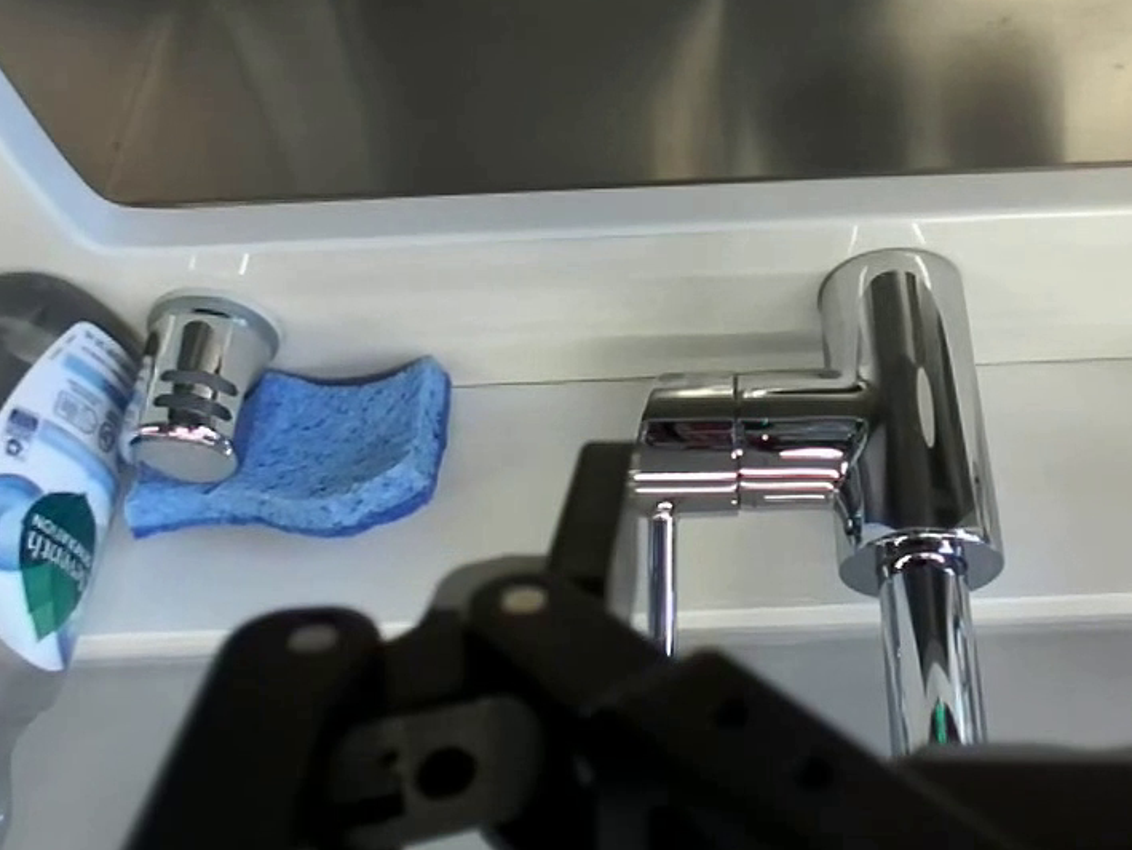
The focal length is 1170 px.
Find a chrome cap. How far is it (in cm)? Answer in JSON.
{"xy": [205, 382], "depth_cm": 40.2}
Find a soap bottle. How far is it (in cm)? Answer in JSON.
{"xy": [24, 489], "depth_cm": 36.9}
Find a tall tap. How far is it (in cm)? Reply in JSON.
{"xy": [915, 424], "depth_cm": 37.6}
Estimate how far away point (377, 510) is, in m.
0.410
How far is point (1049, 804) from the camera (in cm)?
9.0
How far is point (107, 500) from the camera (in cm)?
40.8
